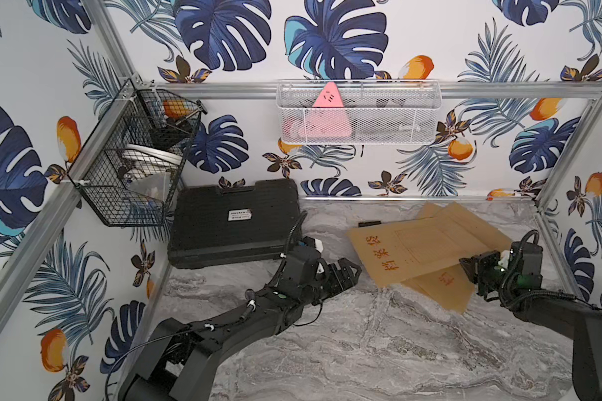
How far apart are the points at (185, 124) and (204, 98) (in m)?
0.090
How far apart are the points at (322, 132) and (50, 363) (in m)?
0.735
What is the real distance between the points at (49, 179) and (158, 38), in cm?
41.7
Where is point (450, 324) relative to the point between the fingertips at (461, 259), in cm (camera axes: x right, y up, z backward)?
-3.0, -16.8, 0.5
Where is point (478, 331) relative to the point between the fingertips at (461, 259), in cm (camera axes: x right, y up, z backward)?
3.6, -18.3, 2.1
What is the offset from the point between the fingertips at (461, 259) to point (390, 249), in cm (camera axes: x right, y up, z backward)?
-17.9, 2.6, -5.4
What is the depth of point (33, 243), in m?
0.621
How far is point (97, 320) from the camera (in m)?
0.836
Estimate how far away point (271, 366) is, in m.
0.892
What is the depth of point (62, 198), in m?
0.690
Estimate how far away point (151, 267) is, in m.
1.080
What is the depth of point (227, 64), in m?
0.918
